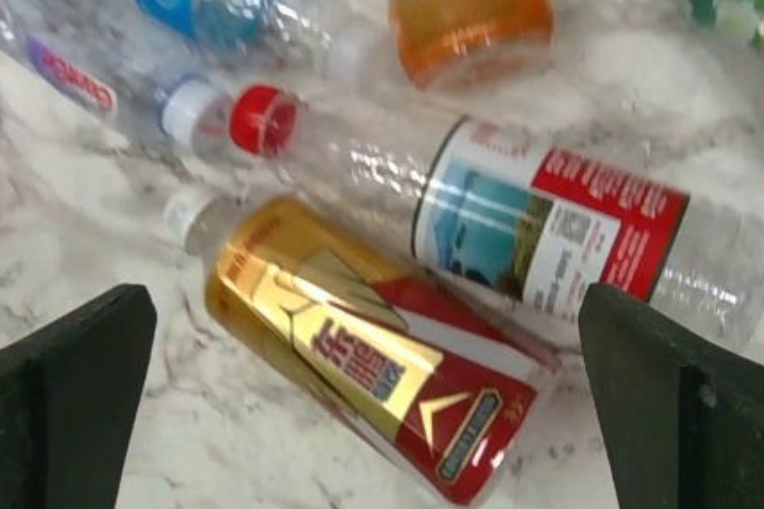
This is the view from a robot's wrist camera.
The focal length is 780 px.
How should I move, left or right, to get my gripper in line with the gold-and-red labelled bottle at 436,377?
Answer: The gold-and-red labelled bottle at 436,377? right.
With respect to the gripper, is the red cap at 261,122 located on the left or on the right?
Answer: Left, as far as I can tell.
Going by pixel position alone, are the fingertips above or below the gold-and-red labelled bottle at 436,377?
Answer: In the picture, the fingertips are above the gold-and-red labelled bottle at 436,377.
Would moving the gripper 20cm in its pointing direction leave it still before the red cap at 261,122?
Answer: nope
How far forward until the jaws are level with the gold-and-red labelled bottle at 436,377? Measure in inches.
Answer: Still 2.0in.
